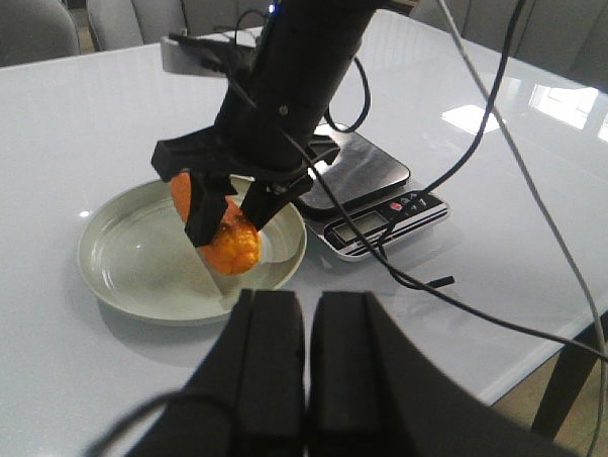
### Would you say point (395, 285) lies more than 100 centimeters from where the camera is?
no

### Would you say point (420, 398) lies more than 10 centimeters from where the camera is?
no

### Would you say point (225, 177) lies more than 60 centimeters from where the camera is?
no

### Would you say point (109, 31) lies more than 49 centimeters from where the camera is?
yes

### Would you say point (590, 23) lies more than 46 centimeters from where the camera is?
yes

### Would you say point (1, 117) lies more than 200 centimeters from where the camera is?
no

